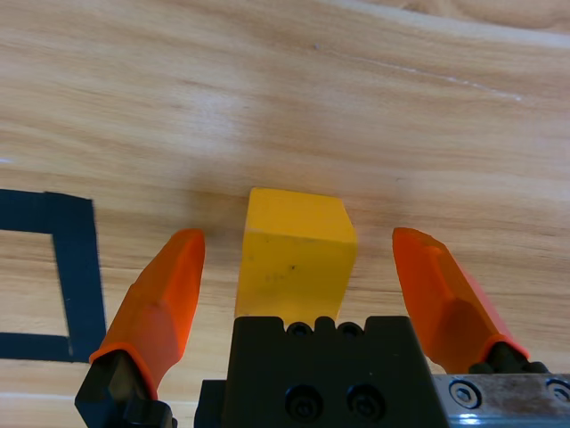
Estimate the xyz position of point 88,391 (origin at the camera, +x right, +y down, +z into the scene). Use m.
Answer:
(-0.042, 0.037, 0.075)

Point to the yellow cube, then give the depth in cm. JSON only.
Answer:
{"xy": [294, 260], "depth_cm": 12.0}

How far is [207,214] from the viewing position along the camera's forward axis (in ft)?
0.504

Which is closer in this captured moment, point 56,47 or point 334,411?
point 334,411

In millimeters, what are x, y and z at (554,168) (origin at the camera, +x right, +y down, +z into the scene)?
(118, -23, 151)

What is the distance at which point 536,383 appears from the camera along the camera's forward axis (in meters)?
0.075

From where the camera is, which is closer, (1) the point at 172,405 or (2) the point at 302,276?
(2) the point at 302,276

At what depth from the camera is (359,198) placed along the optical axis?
0.153 m

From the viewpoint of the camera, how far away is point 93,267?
0.163 metres

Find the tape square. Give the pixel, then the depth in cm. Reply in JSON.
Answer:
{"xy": [62, 272], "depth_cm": 16.4}

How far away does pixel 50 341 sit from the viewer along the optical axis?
184 millimetres

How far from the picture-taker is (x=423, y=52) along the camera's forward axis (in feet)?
0.418

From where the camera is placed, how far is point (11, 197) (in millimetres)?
146

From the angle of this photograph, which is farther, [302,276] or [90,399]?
[302,276]

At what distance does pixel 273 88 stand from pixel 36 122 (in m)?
0.092

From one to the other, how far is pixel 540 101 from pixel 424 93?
4.8 centimetres

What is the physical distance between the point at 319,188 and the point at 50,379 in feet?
0.613

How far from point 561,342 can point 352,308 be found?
132mm

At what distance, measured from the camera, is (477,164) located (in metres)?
0.149
